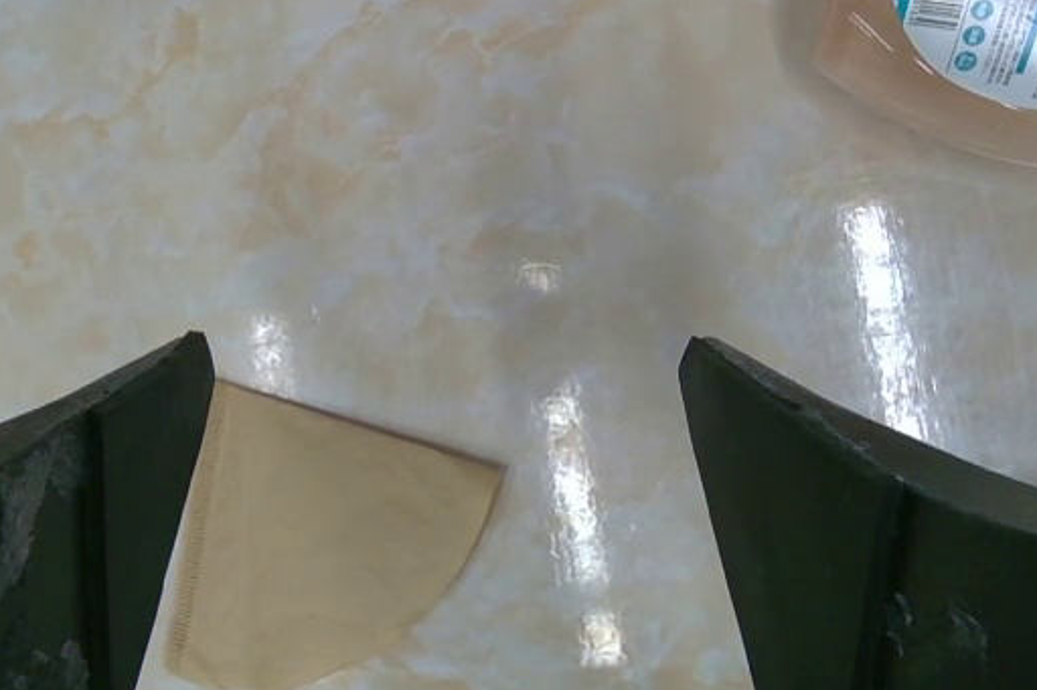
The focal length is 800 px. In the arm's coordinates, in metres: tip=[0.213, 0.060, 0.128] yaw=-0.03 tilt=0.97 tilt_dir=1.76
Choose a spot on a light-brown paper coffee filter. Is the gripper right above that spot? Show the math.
Light-brown paper coffee filter: at (333, 527)
Spot straight below the gripper: (560, 327)
Error right in the picture ≈ -0.083 m
Error up in the picture ≈ -0.074 m
Picture right, in the arm's axes = (cos(yaw), sin(yaw)) = (cos(-0.03), sin(-0.03)) = (1.000, -0.030)
Picture up, in the arm's axes = (-sin(yaw), cos(yaw)) = (0.030, 1.000)
Move = error right × picture right + error up × picture up = -0.083 × (1.000, -0.030) + (-0.074) × (0.030, 1.000) = (-0.085, -0.072) m
Target = tip + move = (0.213, 0.060) + (-0.085, -0.072) = (0.128, -0.012) m
Length of the move = √((-0.085)² + (-0.072)²) = 0.111 m
Lined up (within 0.02 m)? 0.111 ≥ 0.02, so no
